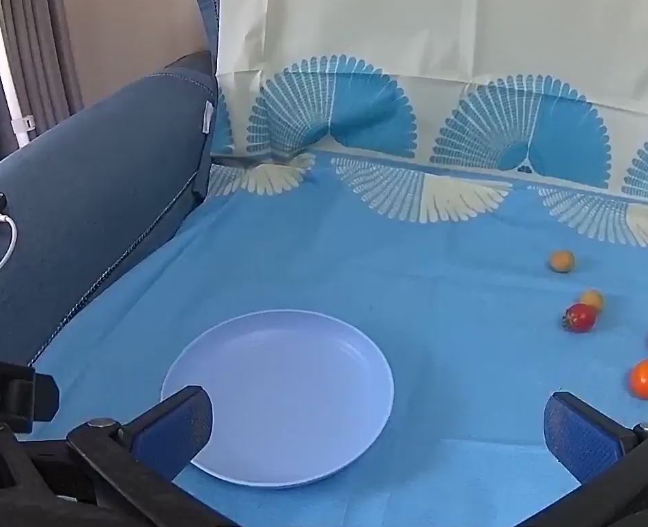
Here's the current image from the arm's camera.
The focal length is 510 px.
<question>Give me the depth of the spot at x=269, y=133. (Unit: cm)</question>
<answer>76.5 cm</answer>
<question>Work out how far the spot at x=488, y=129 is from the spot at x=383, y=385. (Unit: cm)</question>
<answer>45.0 cm</answer>
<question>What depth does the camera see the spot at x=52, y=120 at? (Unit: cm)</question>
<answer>99.9 cm</answer>
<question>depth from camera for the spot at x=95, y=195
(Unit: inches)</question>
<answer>21.1 in</answer>
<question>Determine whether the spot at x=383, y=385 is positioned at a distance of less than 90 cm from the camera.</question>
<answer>yes</answer>
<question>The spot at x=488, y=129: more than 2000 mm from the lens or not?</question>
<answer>no</answer>
